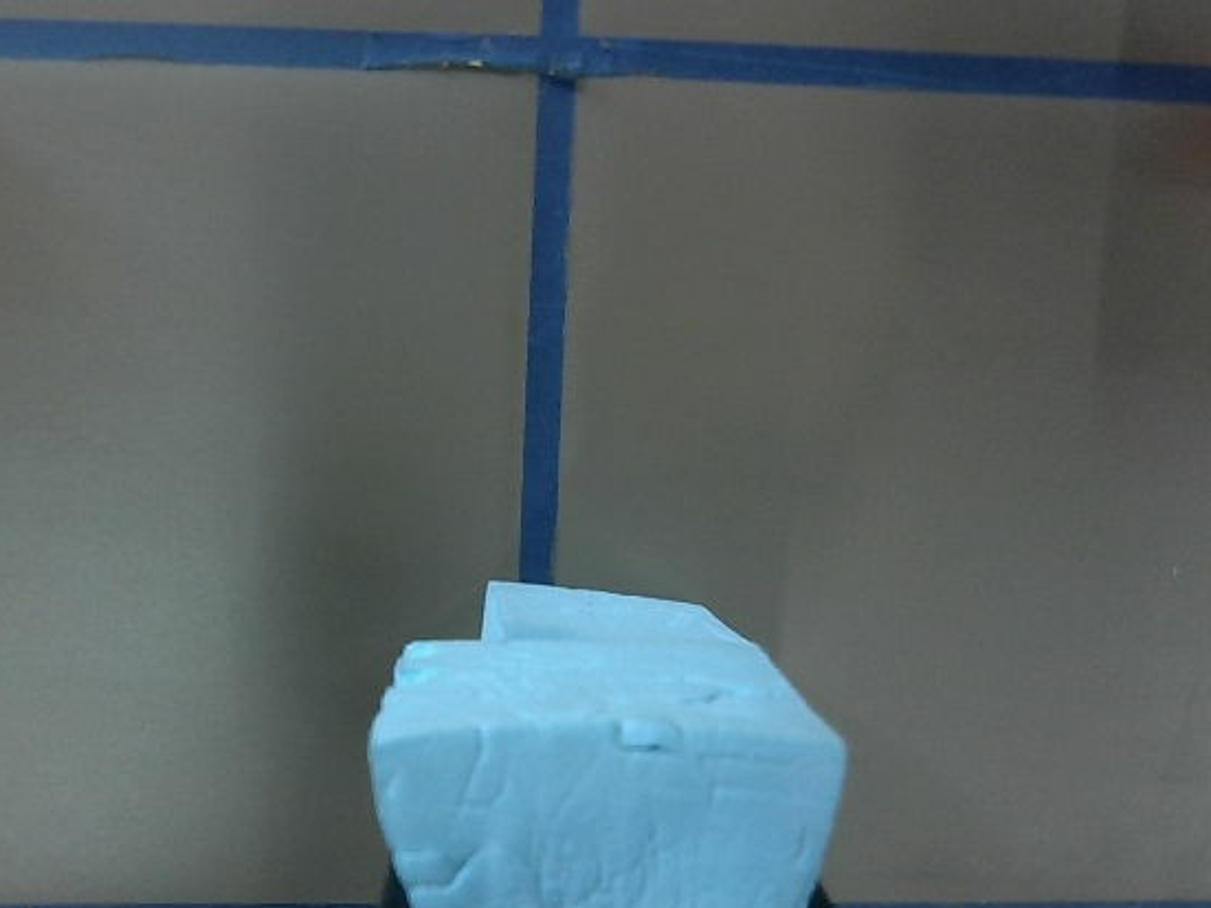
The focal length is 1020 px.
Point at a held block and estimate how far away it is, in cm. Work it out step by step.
Pixel: (607, 849)
Edges: (379, 817), (834, 817)
Apparent size = 834 - 379 = 455 px
Physical size ≈ 5.9 cm
Distance from the camera = focal length × physical size / apparent size = 1020 × 5.9 / 455 = 13.2 cm
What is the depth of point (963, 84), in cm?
26.8
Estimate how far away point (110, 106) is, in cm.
26.1
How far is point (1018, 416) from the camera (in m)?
0.280
